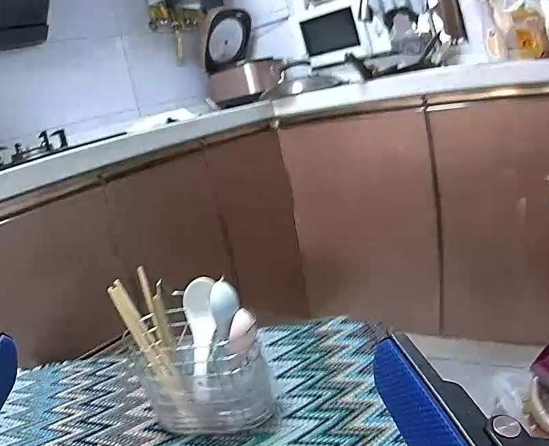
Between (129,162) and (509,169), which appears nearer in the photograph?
(129,162)

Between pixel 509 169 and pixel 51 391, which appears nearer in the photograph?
pixel 51 391

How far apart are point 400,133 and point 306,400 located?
29.30 inches

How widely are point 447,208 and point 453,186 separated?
0.060 m

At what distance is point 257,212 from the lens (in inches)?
45.10

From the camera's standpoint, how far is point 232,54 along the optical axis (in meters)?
1.701

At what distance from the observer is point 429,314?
1136 millimetres

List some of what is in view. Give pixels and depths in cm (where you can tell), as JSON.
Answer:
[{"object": "white counter", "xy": [23, 185], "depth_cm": 61.4}, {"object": "clear glass holder", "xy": [211, 386]}]

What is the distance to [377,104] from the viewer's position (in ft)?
3.346

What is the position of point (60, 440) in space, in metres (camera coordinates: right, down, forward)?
(-0.262, 0.287, 0.438)

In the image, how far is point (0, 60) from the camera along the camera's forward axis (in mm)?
1026

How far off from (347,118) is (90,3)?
101.7 centimetres

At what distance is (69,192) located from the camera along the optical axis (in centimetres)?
69.6

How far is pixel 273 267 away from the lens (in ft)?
3.985

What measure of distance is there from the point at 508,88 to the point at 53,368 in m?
1.087

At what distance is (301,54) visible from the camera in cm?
166.6

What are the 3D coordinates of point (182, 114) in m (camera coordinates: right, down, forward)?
(-0.250, -0.303, 1.118)

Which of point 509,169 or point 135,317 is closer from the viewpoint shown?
point 135,317
